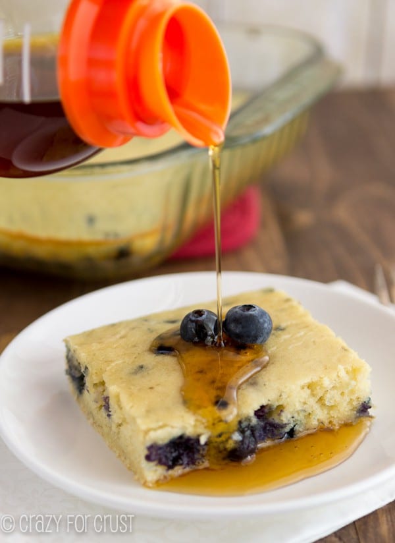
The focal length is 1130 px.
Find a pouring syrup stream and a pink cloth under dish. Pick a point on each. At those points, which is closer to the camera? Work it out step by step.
Pouring syrup stream: pixel (216, 228), depth ≈ 38.5 cm
Pink cloth under dish: pixel (230, 227), depth ≈ 53.7 cm
Depths: 38.5 < 53.7
Answer: pouring syrup stream
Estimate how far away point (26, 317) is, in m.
0.473
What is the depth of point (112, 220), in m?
0.461
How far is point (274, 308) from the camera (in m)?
0.404
